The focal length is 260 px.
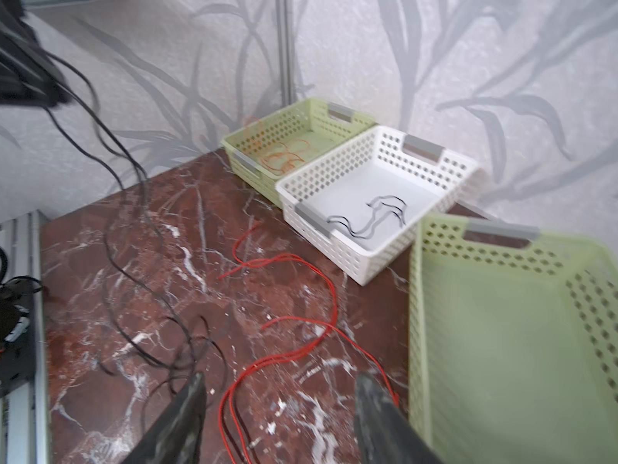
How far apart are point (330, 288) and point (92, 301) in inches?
15.43

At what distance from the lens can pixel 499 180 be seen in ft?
1.700

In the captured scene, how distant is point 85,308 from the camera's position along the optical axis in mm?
382

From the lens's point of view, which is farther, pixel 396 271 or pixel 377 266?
pixel 396 271

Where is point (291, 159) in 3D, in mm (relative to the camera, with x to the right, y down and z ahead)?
(-48, -170, 654)

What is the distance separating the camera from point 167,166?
697 millimetres

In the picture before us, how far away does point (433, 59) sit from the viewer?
50.8 centimetres

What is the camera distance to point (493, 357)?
0.351 m

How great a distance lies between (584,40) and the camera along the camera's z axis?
37.9 centimetres

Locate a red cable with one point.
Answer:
(333,306)

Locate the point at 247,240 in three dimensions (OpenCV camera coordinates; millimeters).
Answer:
(-118, 16, 479)

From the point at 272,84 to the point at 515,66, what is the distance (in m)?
0.581

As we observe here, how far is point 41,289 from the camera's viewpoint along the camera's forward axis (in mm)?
396

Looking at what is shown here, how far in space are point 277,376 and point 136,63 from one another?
66.4 centimetres

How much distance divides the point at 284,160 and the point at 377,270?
1.194 ft

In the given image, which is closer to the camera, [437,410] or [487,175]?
[437,410]

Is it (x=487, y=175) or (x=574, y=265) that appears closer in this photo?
(x=574, y=265)

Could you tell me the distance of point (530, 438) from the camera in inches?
11.75
